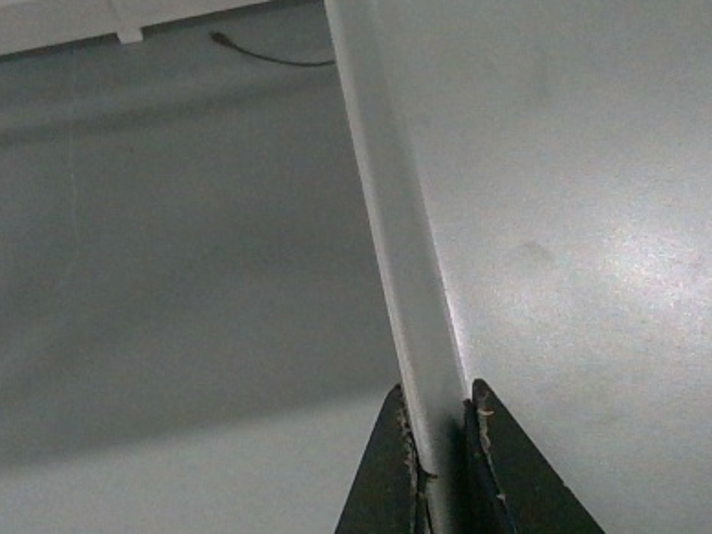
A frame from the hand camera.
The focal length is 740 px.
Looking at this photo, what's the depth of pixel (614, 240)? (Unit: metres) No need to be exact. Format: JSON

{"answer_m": 0.11}

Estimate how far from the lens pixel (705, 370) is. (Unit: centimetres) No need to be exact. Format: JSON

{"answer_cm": 10}

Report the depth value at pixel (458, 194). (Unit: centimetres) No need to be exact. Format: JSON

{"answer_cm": 12}

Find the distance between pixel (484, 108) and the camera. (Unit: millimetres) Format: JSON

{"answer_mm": 124}

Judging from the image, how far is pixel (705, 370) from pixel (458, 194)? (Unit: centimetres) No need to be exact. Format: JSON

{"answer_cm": 4}

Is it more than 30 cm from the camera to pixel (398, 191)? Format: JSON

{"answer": false}

